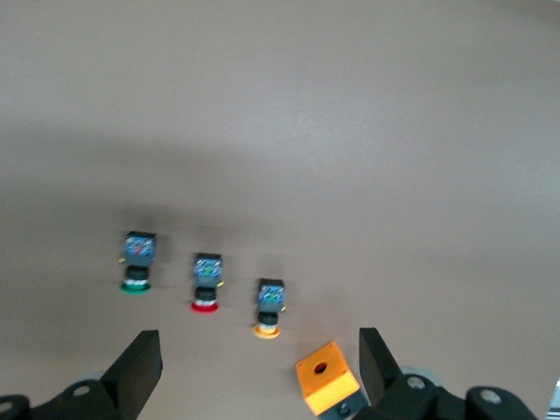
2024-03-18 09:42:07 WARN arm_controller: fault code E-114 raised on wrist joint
> Find the distance between the orange box at pixel <328, 379> and the yellow button at pixel <269, 308>. [centimeters] Answer in JSON.
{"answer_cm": 12.4}
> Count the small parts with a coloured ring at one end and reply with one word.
Three
> Give me the depth of the surface at <543, 290>. [centimeters] Answer in JSON.
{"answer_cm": 55.3}
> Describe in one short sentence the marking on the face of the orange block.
It has a dark round hole in it.
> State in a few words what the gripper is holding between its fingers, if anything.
Nothing, its fingers are apart
> Work out how far the orange box at pixel <328, 379> is from the camera's viewpoint. [centimeters] Answer in JSON.
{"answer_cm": 45.9}
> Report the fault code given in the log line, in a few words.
E-114
